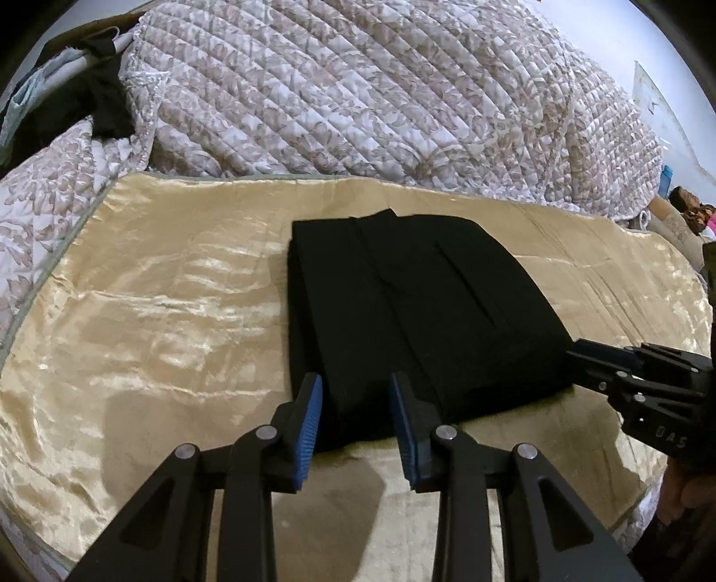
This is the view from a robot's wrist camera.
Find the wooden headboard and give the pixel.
No wooden headboard in view.
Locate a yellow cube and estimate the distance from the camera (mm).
Yellow cube not visible.
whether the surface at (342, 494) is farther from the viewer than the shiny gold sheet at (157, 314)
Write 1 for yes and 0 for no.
0
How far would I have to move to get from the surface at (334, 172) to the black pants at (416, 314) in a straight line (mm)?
317 millimeters.
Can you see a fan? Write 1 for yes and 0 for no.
0
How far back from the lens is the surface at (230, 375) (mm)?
160 millimeters.
